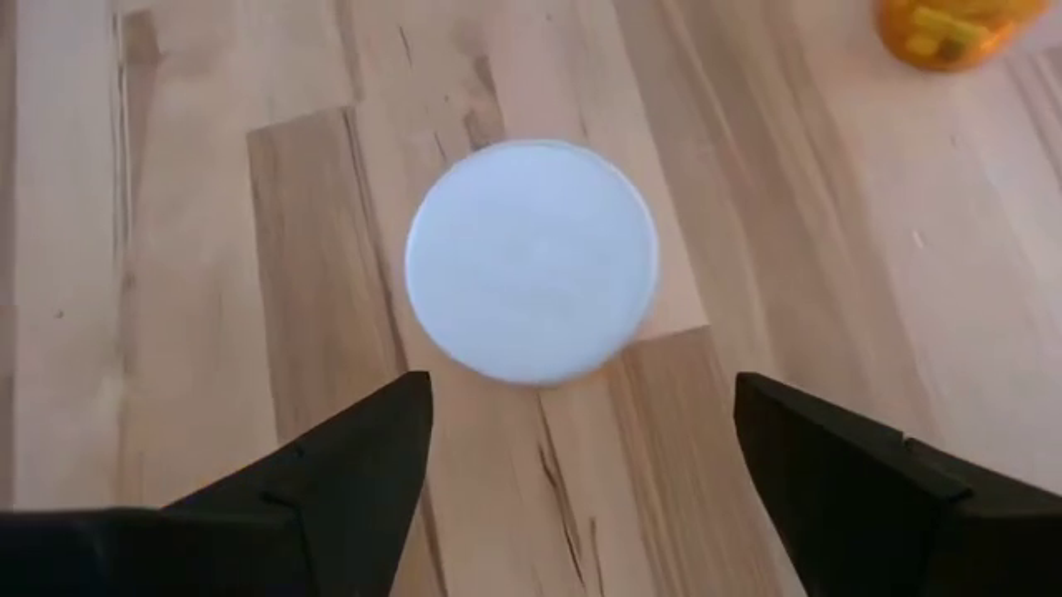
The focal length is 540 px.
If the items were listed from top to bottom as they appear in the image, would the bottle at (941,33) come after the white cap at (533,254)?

No.

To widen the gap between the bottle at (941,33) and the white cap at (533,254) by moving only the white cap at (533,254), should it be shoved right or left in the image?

Left.

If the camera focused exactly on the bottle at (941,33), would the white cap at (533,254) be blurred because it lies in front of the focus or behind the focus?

In front of the focus.

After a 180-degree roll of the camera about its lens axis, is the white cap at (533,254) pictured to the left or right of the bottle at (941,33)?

Right.

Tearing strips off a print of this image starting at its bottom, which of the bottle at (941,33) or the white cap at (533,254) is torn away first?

The white cap.

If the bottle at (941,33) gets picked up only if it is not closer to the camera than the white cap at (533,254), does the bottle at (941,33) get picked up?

Yes.

